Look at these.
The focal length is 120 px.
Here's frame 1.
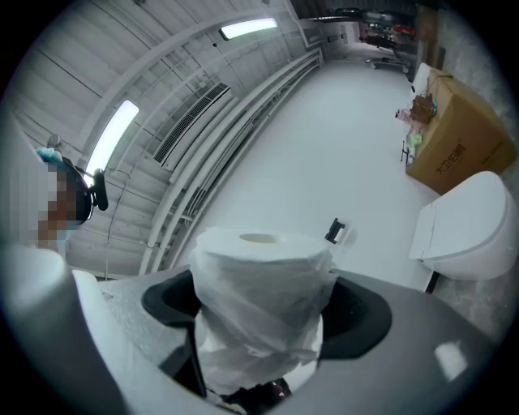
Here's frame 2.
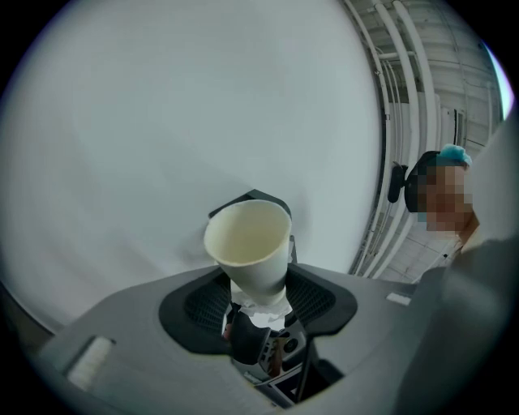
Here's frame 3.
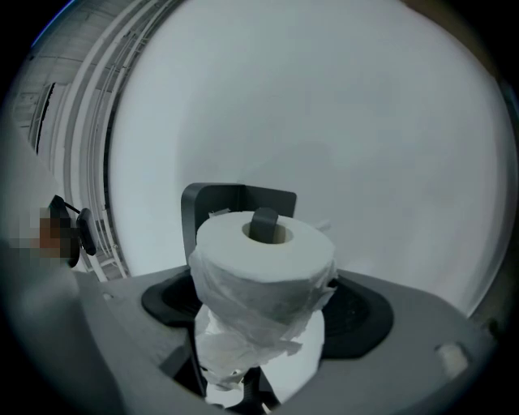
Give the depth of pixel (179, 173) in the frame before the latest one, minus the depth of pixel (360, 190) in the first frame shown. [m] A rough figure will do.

-0.8

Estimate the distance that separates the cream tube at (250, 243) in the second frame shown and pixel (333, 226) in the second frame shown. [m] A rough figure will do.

0.6

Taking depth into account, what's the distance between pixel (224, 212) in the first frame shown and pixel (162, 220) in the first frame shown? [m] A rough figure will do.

0.9

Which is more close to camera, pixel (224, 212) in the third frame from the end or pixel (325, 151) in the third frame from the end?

pixel (325, 151) in the third frame from the end

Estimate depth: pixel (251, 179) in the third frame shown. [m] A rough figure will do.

0.2

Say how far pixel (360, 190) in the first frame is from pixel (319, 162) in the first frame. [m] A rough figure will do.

0.5

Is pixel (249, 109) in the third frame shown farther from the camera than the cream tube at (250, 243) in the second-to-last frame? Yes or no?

Yes.

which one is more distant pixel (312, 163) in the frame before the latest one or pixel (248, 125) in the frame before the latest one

pixel (312, 163) in the frame before the latest one

